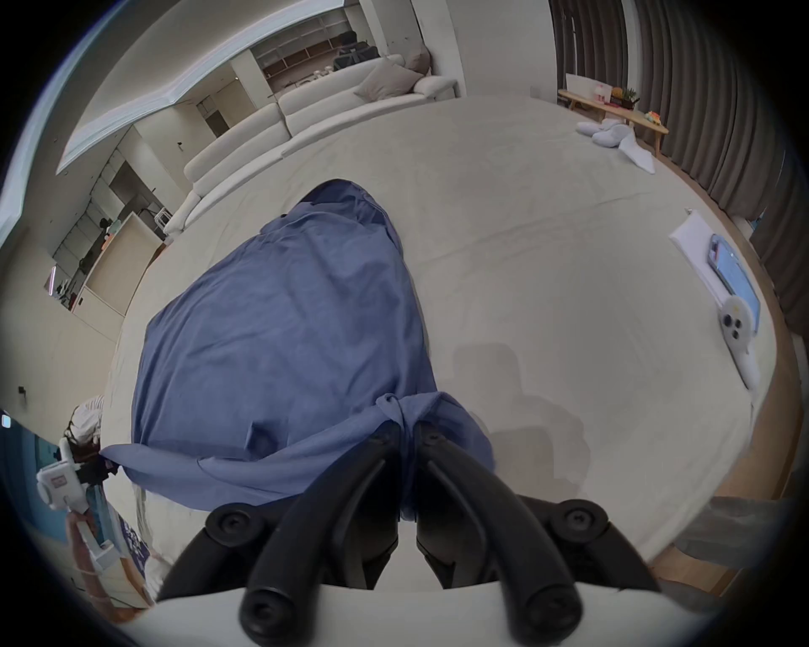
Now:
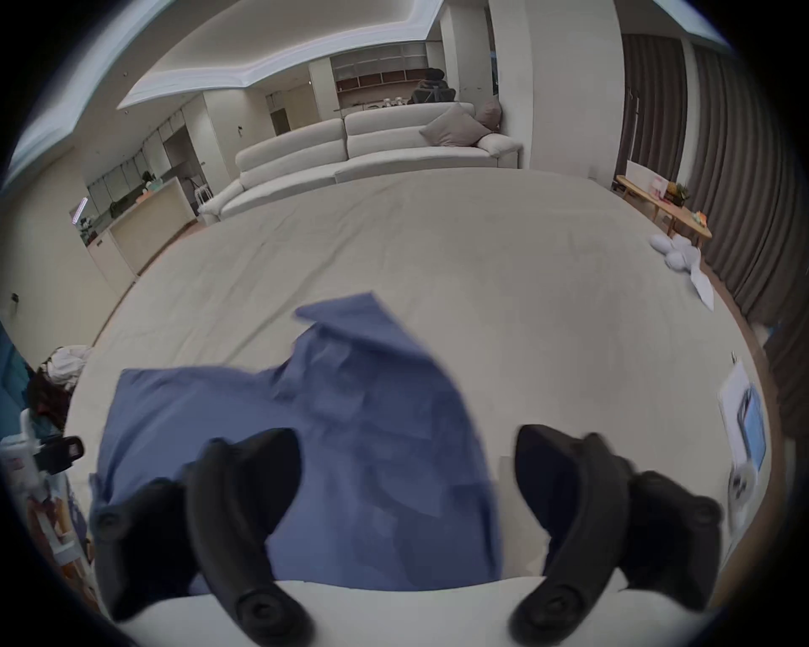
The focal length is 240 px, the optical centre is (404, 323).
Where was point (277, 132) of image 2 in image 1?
[217, 134]
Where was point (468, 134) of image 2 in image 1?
[401, 83]
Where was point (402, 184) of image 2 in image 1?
[337, 140]
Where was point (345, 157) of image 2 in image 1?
[288, 136]
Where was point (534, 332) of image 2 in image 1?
[446, 206]
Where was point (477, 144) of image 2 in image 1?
[412, 90]
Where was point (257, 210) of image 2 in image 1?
[216, 205]
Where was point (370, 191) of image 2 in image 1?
[310, 155]
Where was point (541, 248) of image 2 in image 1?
[456, 151]
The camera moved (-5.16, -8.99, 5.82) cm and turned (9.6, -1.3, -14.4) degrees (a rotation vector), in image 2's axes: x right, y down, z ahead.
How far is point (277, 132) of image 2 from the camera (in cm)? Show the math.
Same point in image 1: (217, 134)
Lens distortion: too large to triangulate
Depth ≈ 446.4 cm
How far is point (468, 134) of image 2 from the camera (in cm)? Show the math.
Same point in image 1: (401, 83)
Lens distortion: too large to triangulate
Depth ≈ 143.9 cm
